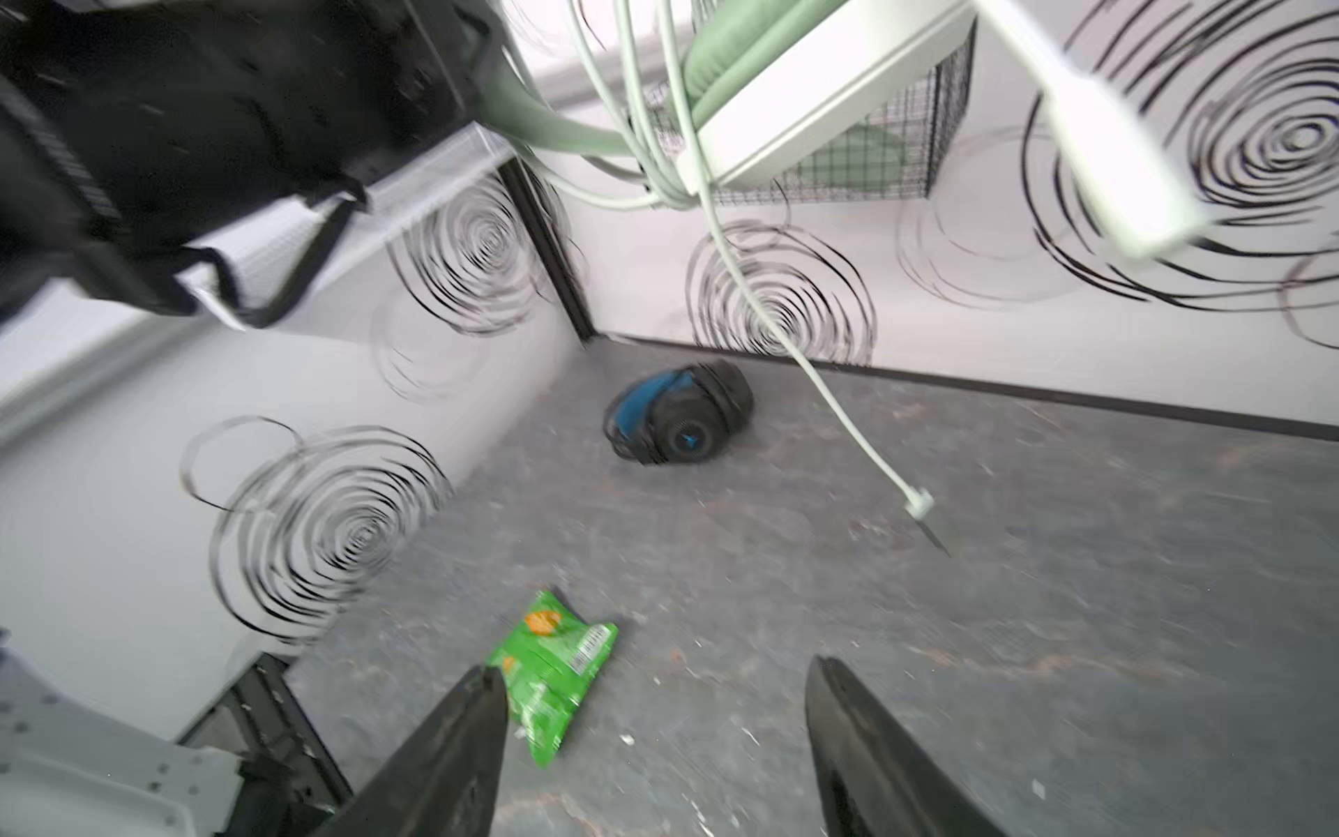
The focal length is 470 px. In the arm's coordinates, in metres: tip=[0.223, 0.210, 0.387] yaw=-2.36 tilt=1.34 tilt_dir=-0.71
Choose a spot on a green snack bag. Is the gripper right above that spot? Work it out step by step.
Green snack bag: at (551, 658)
Going straight down, the gripper lands: below the picture
Gap right in the picture ~ -0.213 m
Gap up in the picture ~ 0.171 m
Picture right, in the arm's axes = (cos(yaw), sin(yaw)) = (cos(-2.36), sin(-2.36)) = (-0.710, -0.704)
Picture up, in the arm's axes = (-sin(yaw), cos(yaw)) = (0.704, -0.710)
Move = gap right * picture right + gap up * picture up = -0.213 * (-0.710, -0.704) + 0.171 * (0.704, -0.710) = (0.272, 0.029) m
Target = tip + move = (0.223, 0.210) + (0.272, 0.029) = (0.495, 0.239) m
Length of the move = sqrt(0.272**2 + 0.029**2) = 0.274 m
Lined up (within 0.02 m)? 0.274 >= 0.02, so no
